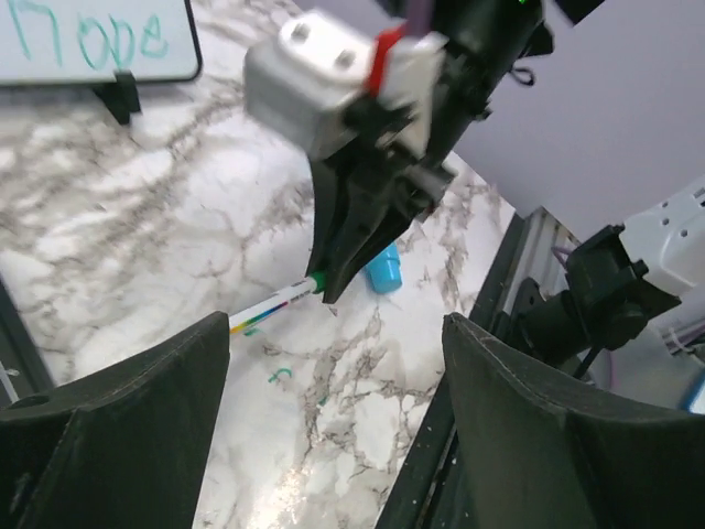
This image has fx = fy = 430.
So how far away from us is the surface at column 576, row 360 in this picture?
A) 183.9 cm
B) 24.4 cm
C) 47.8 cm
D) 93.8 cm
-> C)
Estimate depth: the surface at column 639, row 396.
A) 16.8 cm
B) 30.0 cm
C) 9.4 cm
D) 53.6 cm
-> D)
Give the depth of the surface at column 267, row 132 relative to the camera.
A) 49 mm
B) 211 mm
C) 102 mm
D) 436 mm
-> D)
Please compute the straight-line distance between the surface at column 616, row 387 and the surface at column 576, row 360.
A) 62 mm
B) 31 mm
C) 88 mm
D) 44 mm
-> C)
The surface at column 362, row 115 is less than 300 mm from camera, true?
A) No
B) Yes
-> B)
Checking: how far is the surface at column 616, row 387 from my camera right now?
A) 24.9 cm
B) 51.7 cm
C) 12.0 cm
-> B)
